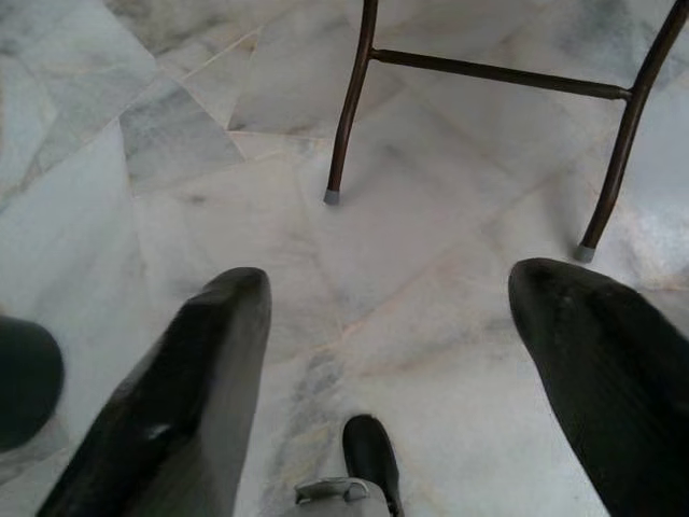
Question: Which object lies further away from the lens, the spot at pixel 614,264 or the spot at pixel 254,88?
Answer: the spot at pixel 254,88

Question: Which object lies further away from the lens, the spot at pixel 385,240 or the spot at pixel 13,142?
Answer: the spot at pixel 13,142

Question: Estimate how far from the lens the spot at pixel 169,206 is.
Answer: about 0.803 metres

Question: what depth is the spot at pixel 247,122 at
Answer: about 0.820 metres

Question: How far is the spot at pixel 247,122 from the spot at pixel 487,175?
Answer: about 0.446 metres

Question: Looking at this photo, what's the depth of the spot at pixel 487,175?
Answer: about 0.726 metres

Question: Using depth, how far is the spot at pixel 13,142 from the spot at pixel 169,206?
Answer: about 0.399 metres

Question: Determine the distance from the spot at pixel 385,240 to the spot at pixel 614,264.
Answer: about 0.348 metres

